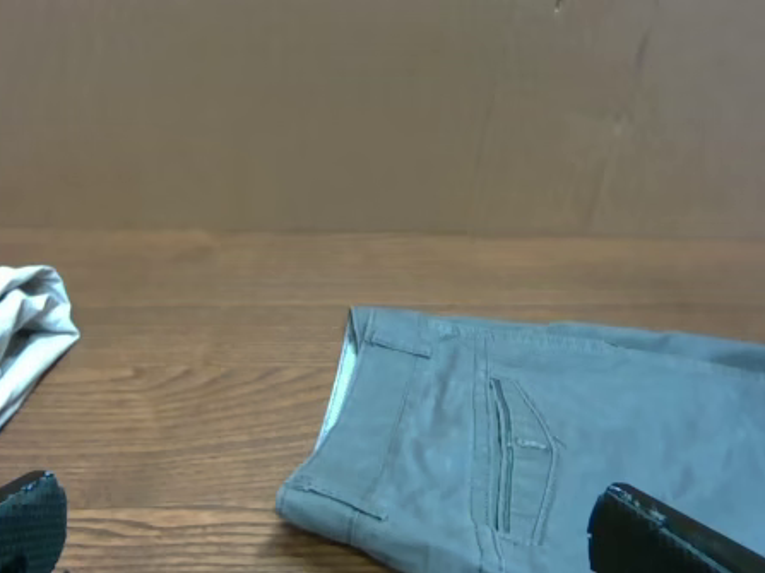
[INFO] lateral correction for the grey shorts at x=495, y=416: right
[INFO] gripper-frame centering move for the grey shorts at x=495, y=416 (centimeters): right 10.7, then down 15.1
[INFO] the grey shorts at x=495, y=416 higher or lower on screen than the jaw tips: higher
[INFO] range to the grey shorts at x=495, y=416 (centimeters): 36.2
